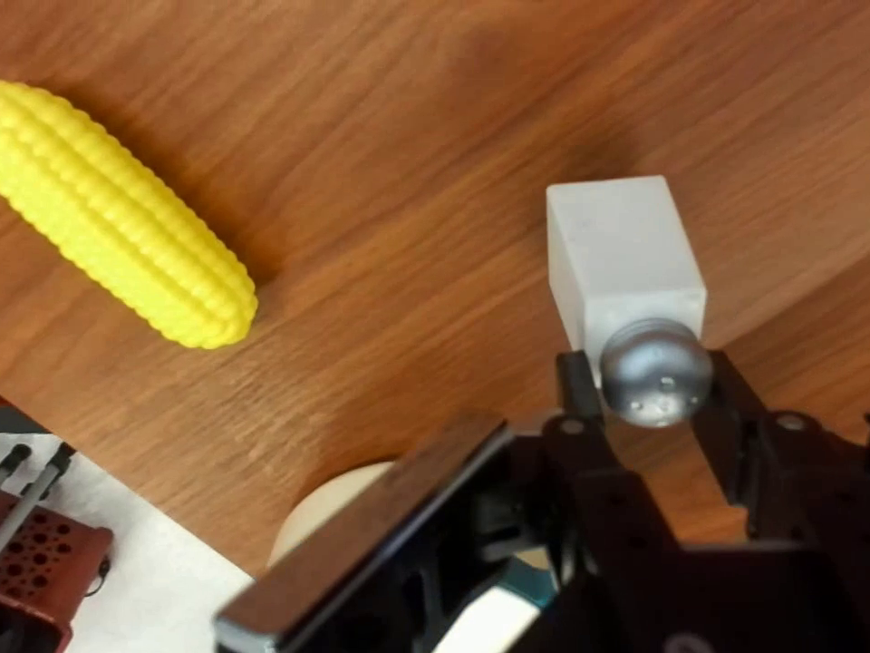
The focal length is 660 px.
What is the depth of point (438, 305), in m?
0.227
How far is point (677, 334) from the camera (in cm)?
14.8
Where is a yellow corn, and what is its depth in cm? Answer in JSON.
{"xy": [107, 214], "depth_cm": 18.8}
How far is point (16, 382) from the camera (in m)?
0.236
